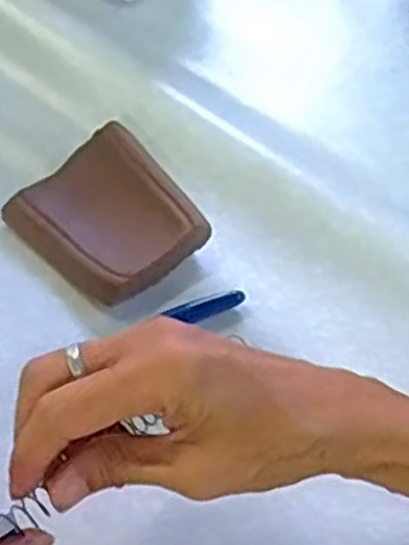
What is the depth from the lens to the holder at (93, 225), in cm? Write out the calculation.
Opposite edges: (58, 168), (160, 281)
Actual size across the view ≈ 8.5 cm
Apparent size = √((160 - 58)² + (281 - 168)²) = 152 px
Focal length ≈ 810 px
Distance from the camera = focal length × actual size / apparent size = 810 × 8.5 / 152 = 45.3 cm
